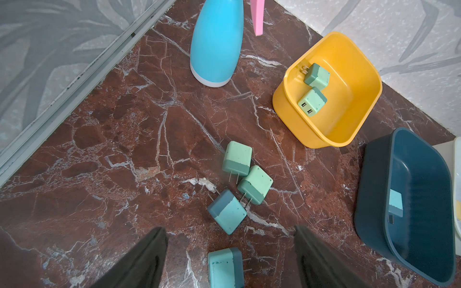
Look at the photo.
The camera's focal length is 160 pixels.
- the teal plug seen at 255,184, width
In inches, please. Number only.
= 1.7
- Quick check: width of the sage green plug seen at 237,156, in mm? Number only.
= 43
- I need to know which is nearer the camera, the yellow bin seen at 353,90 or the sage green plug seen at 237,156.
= sage green plug
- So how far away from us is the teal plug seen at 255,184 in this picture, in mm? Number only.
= 254
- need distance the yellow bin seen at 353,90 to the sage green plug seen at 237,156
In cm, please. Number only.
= 35.2
